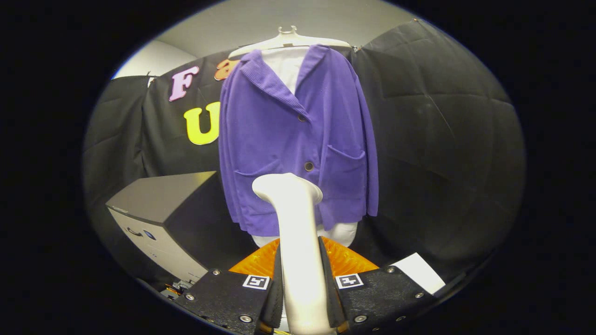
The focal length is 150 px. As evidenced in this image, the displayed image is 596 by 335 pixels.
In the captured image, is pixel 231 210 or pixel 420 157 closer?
pixel 231 210

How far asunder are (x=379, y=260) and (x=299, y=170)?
2.808 ft

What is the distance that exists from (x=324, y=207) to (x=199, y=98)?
1097mm

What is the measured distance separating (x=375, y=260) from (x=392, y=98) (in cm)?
108.3

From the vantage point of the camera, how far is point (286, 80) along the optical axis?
307 millimetres

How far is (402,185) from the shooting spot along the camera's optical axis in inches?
26.74

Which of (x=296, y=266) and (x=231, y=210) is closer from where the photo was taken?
(x=296, y=266)

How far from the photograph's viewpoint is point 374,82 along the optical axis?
72.4 centimetres

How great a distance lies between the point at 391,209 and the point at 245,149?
840 millimetres

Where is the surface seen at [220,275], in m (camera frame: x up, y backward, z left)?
(-0.069, -0.060, 0.048)

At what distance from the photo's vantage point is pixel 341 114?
320mm

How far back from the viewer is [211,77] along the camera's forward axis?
722mm

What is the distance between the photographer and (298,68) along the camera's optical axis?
0.966 feet

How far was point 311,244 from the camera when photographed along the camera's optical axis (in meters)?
0.111

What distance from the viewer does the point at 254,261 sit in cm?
9.3

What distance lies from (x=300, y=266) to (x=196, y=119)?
1.115 metres

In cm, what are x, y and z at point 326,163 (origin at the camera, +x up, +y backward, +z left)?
(2.7, -33.7, -5.6)

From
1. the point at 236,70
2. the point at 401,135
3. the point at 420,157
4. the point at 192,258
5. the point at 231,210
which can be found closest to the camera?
the point at 192,258

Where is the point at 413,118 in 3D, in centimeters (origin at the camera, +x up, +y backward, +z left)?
(29.9, -53.1, -52.6)

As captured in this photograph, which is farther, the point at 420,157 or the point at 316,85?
the point at 420,157

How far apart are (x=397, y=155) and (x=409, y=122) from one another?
0.213m

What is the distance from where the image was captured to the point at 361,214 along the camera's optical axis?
0.394 m

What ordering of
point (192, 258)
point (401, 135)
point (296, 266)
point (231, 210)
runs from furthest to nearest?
1. point (401, 135)
2. point (231, 210)
3. point (192, 258)
4. point (296, 266)
